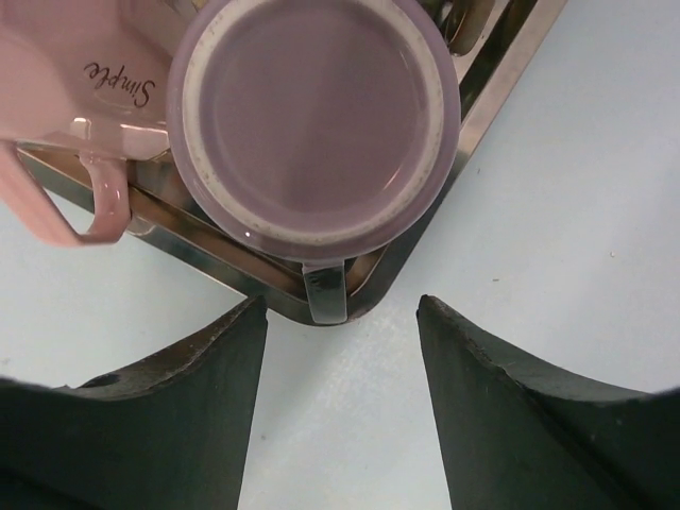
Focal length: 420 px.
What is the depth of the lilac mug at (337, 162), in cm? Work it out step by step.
Real size ~ 7.7 cm
Endpoints: (175, 162), (452, 162)
Size in pixels = 452 - 175 = 277 px
Distance = focal length * real size / size in pixels = 420 * 7.7 / 277 = 11.7 cm
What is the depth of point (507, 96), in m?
0.184
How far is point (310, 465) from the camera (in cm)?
22.9
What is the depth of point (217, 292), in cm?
20.8
